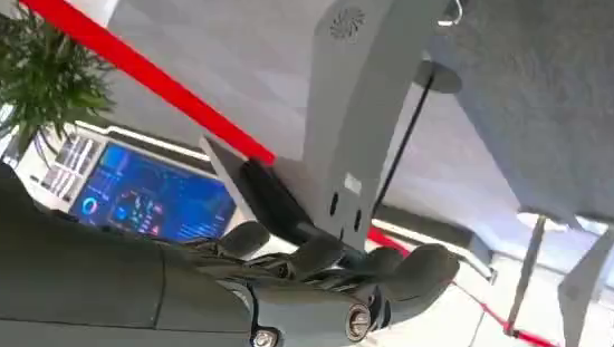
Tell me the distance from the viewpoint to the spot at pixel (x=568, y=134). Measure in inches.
Approx. 90.7 inches
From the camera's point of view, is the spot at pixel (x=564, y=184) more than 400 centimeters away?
No
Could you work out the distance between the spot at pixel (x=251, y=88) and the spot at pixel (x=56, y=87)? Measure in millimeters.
Approx. 1668 millimeters
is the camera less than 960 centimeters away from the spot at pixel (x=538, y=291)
Yes
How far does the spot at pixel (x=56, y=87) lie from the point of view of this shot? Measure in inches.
Approx. 91.4 inches
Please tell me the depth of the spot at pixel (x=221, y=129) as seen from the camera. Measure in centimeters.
Approx. 117.3 centimeters
